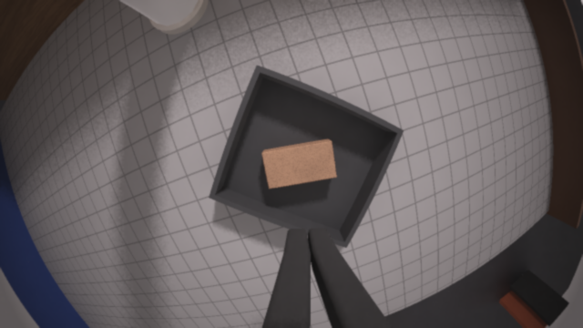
L/R of point (215, 104) w.r.t. gripper:
left
shift to point the fingers at point (267, 3):
3.6 centimeters left / 22.4 centimeters up
fingertip distance (the tray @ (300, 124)):
19.6 centimeters
the box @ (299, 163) distance (gripper tips):
16.1 centimeters
gap fingertips point (240, 314):
36.1 centimeters
point (267, 3) observed depth:
25.6 centimeters
range to point (215, 104):
28.4 centimeters
Hand cam up/down from the tool axis for point (215, 104):
up
